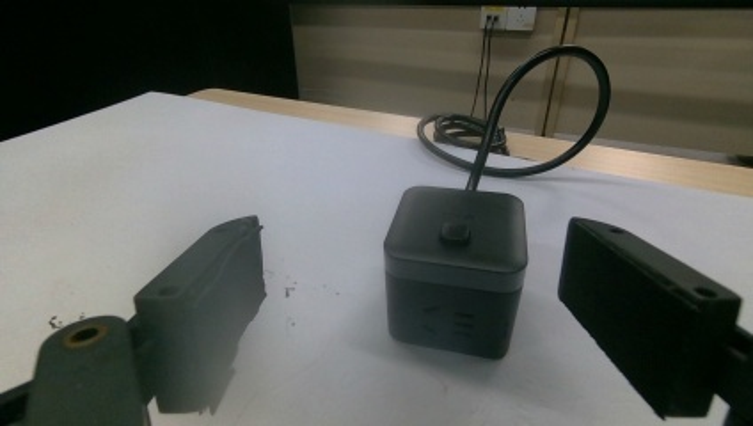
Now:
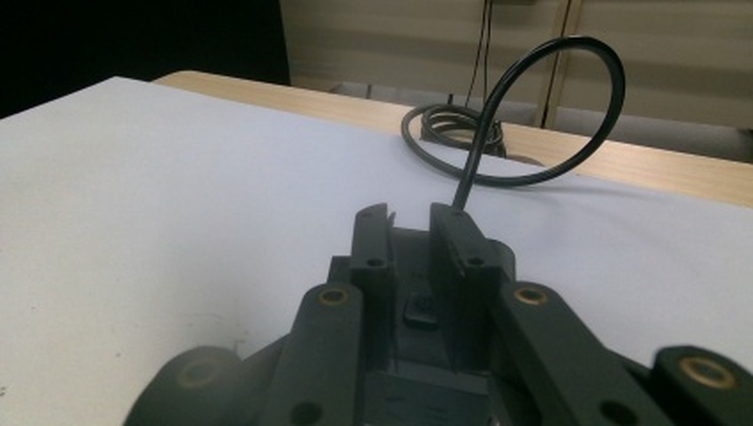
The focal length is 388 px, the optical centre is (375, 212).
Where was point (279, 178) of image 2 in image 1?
[311, 171]
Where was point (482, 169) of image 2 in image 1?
[490, 162]
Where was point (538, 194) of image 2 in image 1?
[540, 182]
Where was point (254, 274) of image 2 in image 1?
[298, 241]
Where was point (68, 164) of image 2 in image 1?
[119, 160]
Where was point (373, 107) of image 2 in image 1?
[388, 119]
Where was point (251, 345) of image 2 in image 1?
[300, 291]
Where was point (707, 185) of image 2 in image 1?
[687, 180]
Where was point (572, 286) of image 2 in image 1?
hidden
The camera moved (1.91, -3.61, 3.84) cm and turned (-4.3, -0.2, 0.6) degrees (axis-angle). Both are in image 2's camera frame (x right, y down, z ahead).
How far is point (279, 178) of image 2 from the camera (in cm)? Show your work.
In image 1: (311, 171)
Lens distortion: small
Corrected for the turn = (311, 171) rotated by (4.3, 0.2, -0.6) degrees = (311, 142)
Parallax in y = 142 − 178 = -36 px
Pixels from centre = 142 − 212 = -70 px
Depth = (focal length × move down − pixels from centre × move ahead) / parallax = (388 × (-3.61) − (-70) × 3.84) / (-36) = (-1400.68 − (-268.8)) / (-36) = -1131.88 / (-36) = 31.4 cm
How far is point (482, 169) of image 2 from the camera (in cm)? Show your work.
In image 1: (490, 162)
Lens distortion: small
Corrected for the turn = (490, 162) rotated by (4.3, 0.2, -0.6) degrees = (492, 131)
Parallax in y = 131 − 169 = -38 px
Pixels from centre = 131 − 212 = -81 px
Depth = (focal length × move down − pixels from centre × move ahead) / parallax = (388 × (-3.61) − (-81) × 3.84) / (-38) = (-1400.68 − (-311.04)) / (-38) = -1089.64 / (-38) = 28.7 cm
